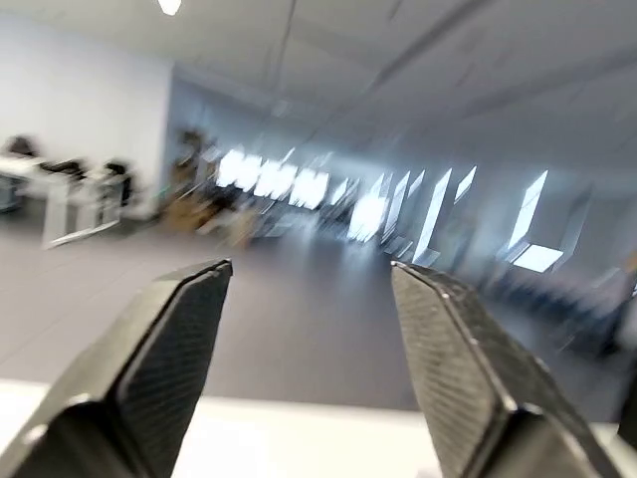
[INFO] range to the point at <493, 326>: 2.4 in
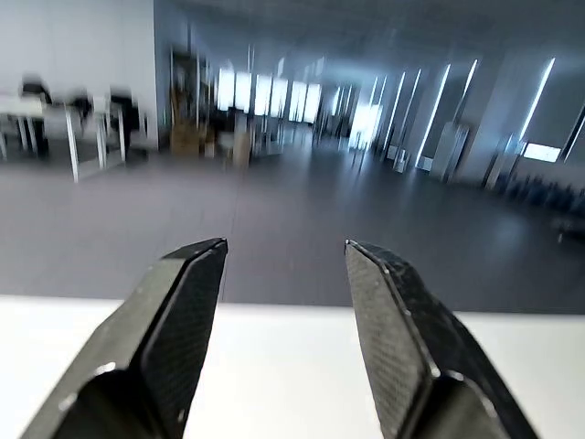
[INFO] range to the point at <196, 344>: 2.9 in
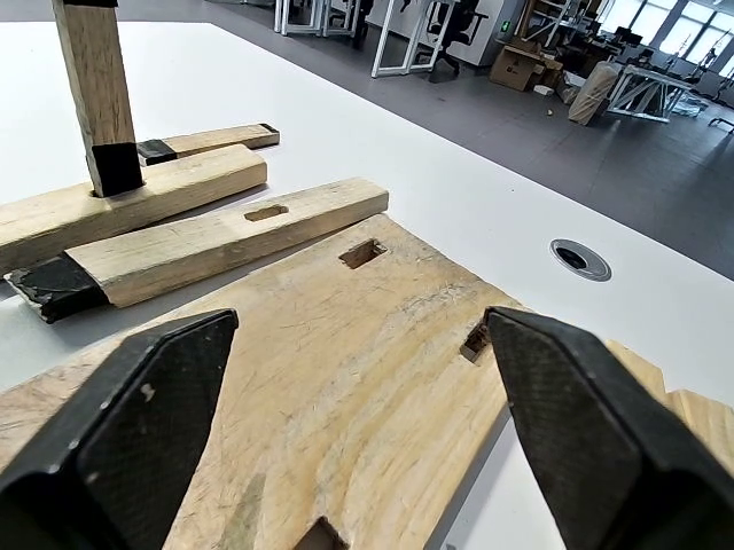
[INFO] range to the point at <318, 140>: 14.8 in
